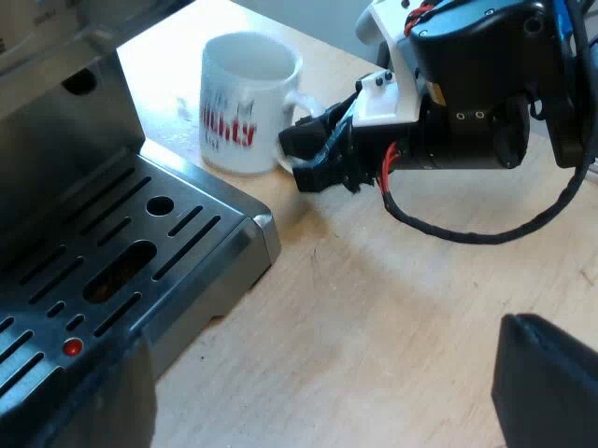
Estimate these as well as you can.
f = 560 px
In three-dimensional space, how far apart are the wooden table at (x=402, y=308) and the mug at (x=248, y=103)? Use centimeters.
19.4 cm

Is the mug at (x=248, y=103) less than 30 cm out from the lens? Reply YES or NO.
NO

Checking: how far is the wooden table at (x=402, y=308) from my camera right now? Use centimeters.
43.0 cm

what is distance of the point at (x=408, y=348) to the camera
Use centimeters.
40.9 cm

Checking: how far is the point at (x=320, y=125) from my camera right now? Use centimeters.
41.8 cm

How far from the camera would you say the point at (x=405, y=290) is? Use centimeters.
44.1 cm

